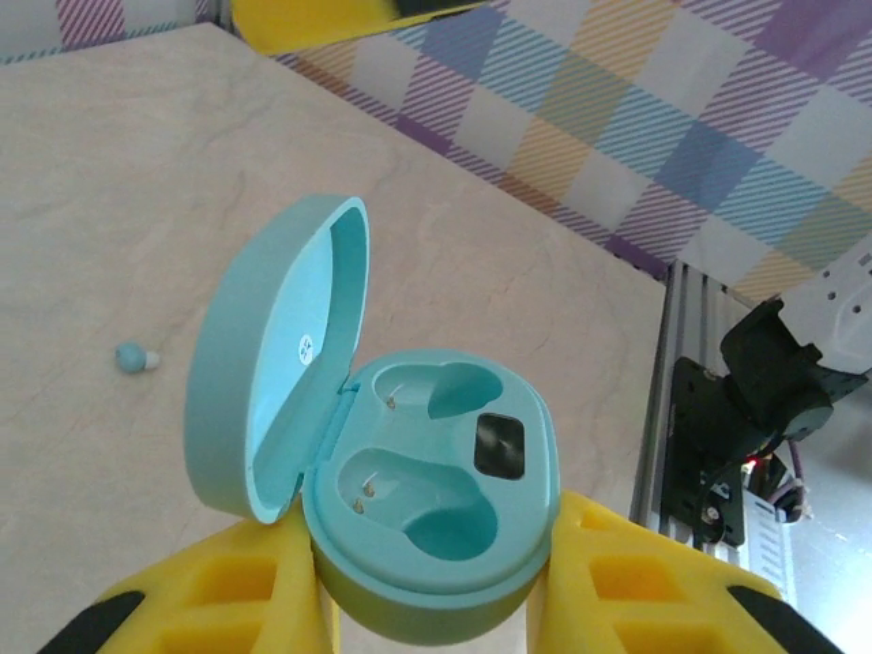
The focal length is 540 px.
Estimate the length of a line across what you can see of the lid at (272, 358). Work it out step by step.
Actual size: about 4.9 cm
Opposite edges: (224, 510), (324, 195)
Size in pixels = sqrt((324 - 224)^2 + (510 - 195)^2) = 330 px
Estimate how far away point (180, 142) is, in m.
0.532
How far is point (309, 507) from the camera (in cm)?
7.6
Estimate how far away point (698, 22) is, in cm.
57.8
